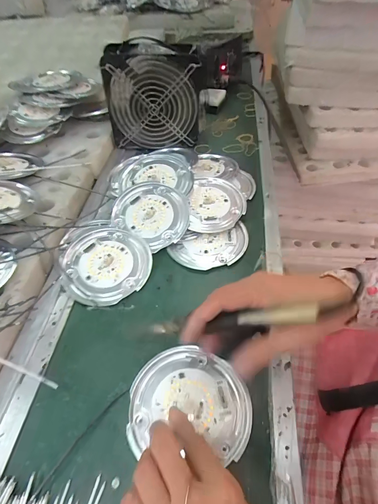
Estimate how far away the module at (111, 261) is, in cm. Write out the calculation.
Edges: (58, 265), (152, 265)
Physical span ≈ 11.5 cm
Apparent span = 152 - 58 = 94 px
Focal length ≈ 290 px
Depth = focal length · physical span / apparent span = 290 · 11.5 / 94 = 35.5 cm
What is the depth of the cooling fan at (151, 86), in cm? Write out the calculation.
Edges: (151, 37), (151, 150)
Physical span ≈ 19.0 cm
Apparent span = 150 - 37 = 113 px
Depth = focal length · physical span / apparent span = 290 · 19.0 / 113 = 48.8 cm
